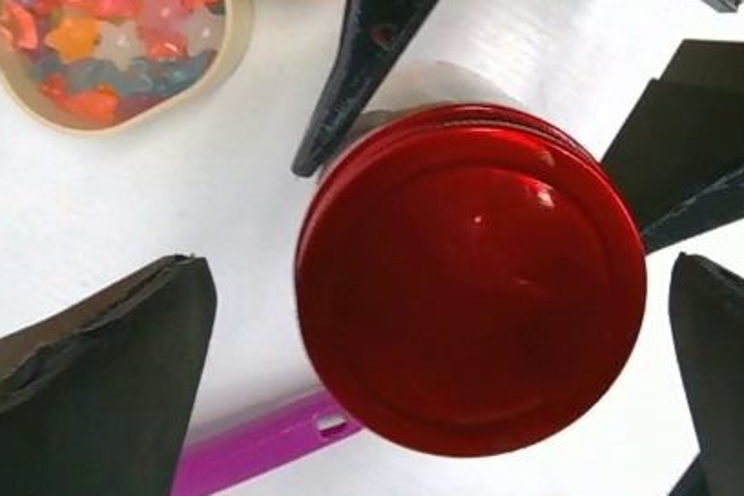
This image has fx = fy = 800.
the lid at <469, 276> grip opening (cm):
6.3
